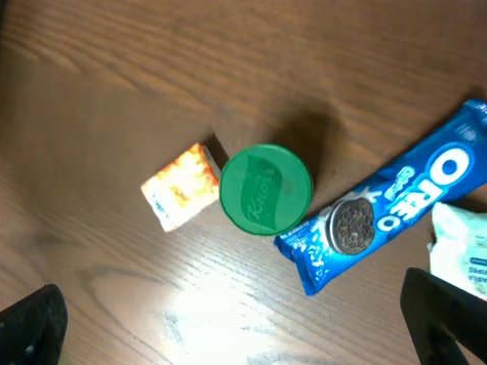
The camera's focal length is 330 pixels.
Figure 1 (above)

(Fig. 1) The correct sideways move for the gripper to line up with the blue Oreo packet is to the right.
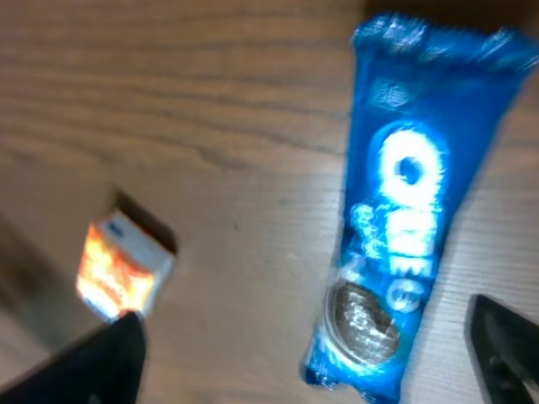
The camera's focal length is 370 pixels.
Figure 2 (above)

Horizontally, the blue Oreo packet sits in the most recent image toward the right.
